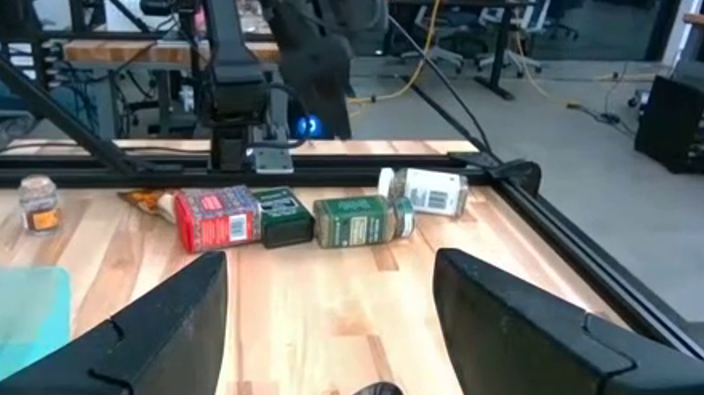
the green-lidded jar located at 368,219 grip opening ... 0.05 meters
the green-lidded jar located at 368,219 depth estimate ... 0.57 meters
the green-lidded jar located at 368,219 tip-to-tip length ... 0.11 meters
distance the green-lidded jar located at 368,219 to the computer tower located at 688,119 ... 3.03 meters
